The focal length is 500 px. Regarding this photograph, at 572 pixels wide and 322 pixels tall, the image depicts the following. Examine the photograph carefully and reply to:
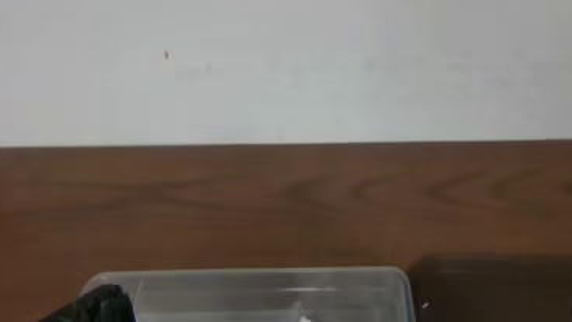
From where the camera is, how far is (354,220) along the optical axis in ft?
2.24

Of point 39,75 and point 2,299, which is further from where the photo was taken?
point 39,75

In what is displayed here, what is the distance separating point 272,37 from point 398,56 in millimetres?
172

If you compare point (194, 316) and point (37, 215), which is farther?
point (37, 215)

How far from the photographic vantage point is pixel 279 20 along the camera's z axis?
650 millimetres

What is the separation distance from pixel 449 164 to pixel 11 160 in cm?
67.4

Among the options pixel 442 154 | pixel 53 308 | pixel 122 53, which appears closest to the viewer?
pixel 53 308

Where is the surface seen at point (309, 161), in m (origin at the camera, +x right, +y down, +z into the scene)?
(0.039, 0.000, 0.770)

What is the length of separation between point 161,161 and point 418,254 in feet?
1.35

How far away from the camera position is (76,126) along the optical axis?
813mm

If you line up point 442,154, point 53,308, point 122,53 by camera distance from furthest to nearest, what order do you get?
point 442,154, point 122,53, point 53,308

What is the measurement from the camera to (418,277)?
60.8cm

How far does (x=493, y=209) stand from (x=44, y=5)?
0.65 m

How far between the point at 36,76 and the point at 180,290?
395 millimetres

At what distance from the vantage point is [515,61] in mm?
658

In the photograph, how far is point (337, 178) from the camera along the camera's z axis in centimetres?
74.0

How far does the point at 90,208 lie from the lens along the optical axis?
746 millimetres

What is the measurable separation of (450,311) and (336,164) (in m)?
0.28

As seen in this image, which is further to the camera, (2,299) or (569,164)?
(569,164)

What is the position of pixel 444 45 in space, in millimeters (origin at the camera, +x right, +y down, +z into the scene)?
(215, -156, 652)

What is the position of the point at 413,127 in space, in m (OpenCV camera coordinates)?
(0.199, -0.052, 0.759)

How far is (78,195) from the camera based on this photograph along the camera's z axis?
76.6cm

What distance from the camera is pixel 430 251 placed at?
0.63 meters
